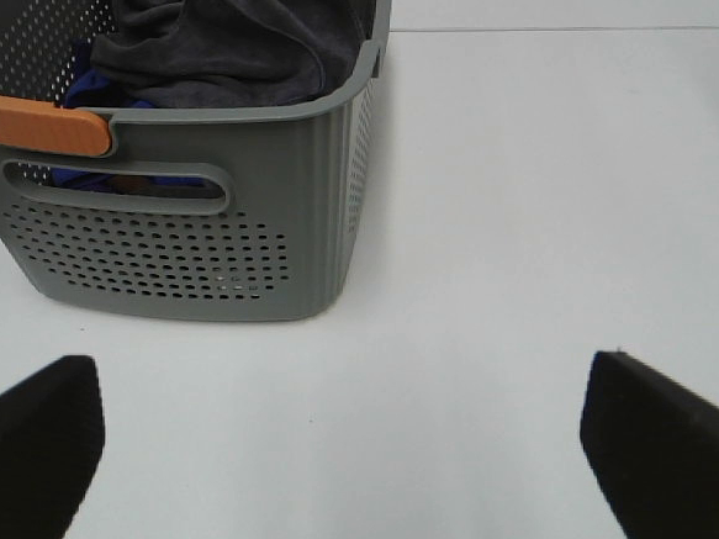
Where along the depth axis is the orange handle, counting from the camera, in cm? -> 27.7 cm
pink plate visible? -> no
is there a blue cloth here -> yes
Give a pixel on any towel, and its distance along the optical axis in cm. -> [236, 42], 46.9 cm
